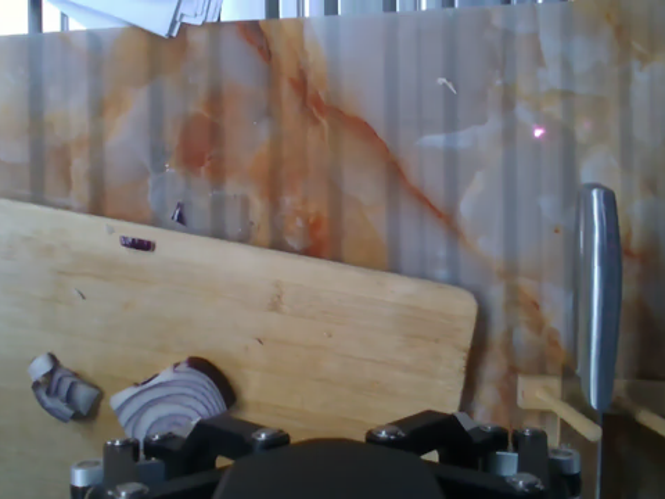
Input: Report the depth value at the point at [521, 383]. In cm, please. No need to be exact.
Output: approx. 42 centimetres
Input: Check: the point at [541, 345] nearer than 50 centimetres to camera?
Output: yes
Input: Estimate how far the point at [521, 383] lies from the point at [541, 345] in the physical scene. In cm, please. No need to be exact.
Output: approx. 3 centimetres
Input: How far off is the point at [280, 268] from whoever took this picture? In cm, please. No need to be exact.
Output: approx. 41 centimetres
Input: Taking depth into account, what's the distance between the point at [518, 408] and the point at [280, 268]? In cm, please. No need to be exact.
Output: approx. 19 centimetres
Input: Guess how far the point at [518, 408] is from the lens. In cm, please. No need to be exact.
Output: approx. 43 centimetres
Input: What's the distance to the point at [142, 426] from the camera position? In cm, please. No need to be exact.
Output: approx. 40 centimetres
